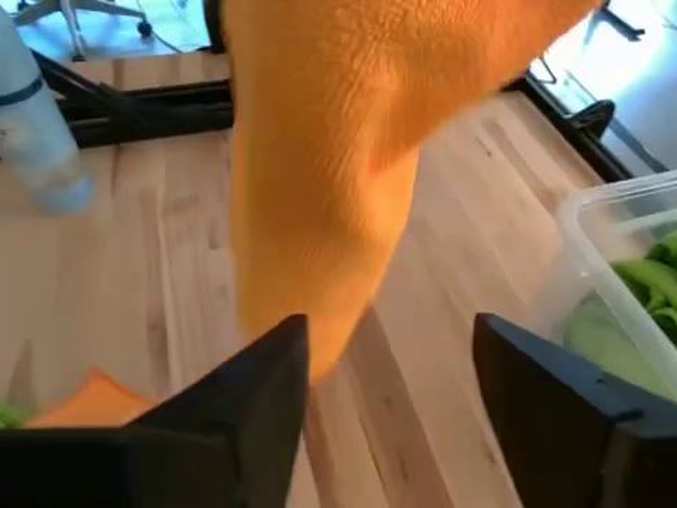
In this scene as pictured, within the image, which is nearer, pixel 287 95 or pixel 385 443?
pixel 287 95

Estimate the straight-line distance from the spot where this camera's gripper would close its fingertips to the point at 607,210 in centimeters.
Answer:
25.7

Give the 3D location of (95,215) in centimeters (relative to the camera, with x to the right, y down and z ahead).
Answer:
(-24.3, -3.9, 46.6)

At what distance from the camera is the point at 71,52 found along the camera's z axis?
86.82 inches

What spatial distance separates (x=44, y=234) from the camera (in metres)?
0.45

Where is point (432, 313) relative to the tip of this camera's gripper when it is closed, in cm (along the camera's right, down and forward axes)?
(6.9, 3.5, 29.8)

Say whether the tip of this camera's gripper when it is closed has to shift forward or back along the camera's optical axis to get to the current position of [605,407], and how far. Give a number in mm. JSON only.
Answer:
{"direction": "back", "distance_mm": 47}

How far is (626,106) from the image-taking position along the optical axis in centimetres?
217.6

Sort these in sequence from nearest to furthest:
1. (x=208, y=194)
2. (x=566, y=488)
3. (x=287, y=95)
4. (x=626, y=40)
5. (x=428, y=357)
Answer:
(x=566, y=488) < (x=287, y=95) < (x=428, y=357) < (x=208, y=194) < (x=626, y=40)

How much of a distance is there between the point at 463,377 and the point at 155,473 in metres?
0.36

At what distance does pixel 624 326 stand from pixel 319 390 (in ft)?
0.71

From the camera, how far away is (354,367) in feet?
1.22

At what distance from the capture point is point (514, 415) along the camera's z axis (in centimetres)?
8.4

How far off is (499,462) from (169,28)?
266.4 cm

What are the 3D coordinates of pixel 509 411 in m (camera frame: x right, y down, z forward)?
(0.032, 0.030, 0.085)

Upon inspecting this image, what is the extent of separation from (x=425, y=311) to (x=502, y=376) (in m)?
0.33

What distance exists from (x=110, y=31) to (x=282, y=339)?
9.268 ft

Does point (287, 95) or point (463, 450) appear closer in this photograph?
point (287, 95)

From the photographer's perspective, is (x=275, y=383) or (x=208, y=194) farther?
(x=208, y=194)

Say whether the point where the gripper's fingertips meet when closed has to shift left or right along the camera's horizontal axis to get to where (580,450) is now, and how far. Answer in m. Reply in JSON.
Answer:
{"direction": "right", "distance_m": 0.020}

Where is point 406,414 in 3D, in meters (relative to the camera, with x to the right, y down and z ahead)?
(0.053, 0.123, 0.349)

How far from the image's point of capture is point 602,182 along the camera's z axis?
1.724ft

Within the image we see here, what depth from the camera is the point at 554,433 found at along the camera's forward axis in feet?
0.23

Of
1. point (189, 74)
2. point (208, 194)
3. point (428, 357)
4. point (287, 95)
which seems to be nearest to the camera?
point (287, 95)

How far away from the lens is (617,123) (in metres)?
2.08

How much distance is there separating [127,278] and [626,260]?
42.1 cm

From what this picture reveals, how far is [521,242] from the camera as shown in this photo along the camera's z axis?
46.4cm
